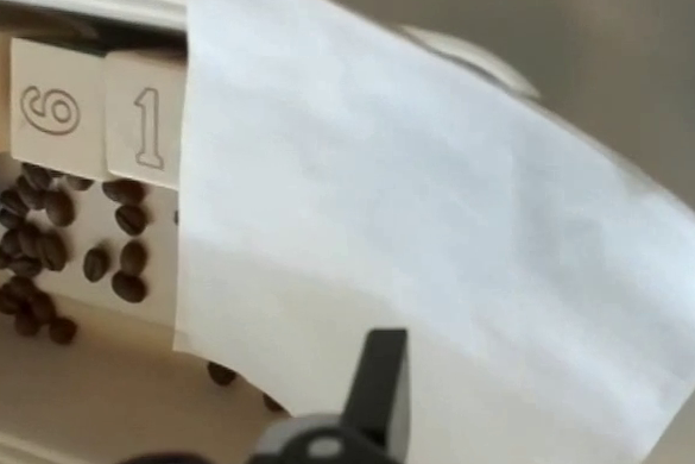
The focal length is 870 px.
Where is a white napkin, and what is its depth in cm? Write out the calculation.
Location: (398, 201)
Edges: (183, 139), (685, 398)
Size in the image = √((685 − 183)² + (398 − 139)²) = 565 px
Real size ≈ 12.4 cm
Depth = focal length × real size ÷ size in the image = 870 × 12.4 ÷ 565 = 19.1 cm
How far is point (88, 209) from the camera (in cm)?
27.0
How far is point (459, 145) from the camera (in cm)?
16.7
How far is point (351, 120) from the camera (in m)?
0.18
